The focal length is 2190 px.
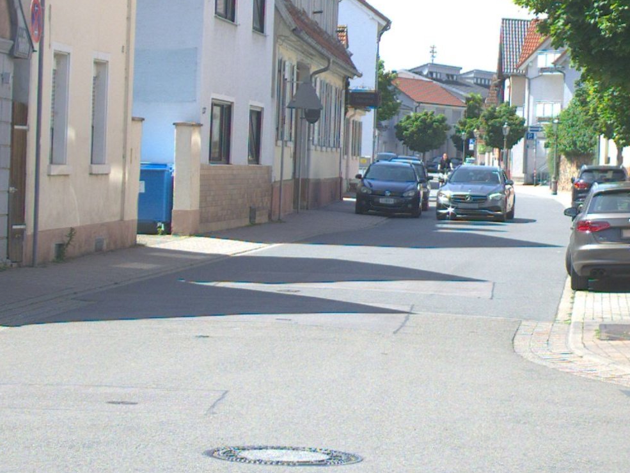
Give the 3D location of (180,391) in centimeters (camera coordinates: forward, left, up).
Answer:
(1434, 88, -100)

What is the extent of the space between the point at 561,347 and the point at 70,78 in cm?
1124

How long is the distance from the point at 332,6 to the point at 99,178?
30733 millimetres

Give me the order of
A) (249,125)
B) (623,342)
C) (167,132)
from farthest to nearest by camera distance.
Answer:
(249,125)
(167,132)
(623,342)

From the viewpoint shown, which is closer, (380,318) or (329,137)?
(380,318)

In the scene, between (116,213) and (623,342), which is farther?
(116,213)

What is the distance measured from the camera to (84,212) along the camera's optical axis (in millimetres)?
30460

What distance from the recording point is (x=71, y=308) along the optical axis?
2243cm

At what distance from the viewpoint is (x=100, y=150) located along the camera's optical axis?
31269 mm

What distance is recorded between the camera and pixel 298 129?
51.6 meters

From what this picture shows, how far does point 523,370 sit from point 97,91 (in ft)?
47.1

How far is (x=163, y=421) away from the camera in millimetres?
12461

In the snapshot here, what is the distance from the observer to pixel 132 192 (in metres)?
33.5

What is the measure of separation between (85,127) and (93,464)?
20385 millimetres

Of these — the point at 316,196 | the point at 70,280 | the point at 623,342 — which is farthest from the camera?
the point at 316,196

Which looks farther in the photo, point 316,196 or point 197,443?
point 316,196

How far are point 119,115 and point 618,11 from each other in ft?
44.1

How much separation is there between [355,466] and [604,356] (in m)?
9.14

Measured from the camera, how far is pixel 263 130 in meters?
45.6

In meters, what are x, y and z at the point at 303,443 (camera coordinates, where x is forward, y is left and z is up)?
(11.47, 0.06, -1.07)

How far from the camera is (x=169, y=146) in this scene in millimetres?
40895

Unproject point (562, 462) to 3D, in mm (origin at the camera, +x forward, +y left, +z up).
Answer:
(11196, -1266, -1146)

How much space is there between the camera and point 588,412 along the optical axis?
14.4 meters
